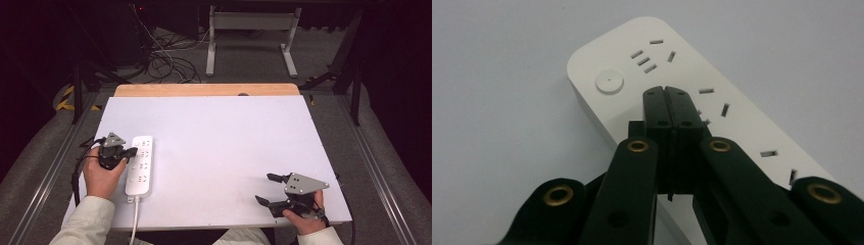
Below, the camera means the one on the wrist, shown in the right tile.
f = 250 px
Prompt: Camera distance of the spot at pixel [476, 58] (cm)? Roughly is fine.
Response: 18

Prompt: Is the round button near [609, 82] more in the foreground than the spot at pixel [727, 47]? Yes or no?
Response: Yes.

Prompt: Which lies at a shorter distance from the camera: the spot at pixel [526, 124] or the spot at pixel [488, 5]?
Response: spot at pixel [526, 124]

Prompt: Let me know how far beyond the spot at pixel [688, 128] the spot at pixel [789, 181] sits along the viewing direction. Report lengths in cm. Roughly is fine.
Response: 3

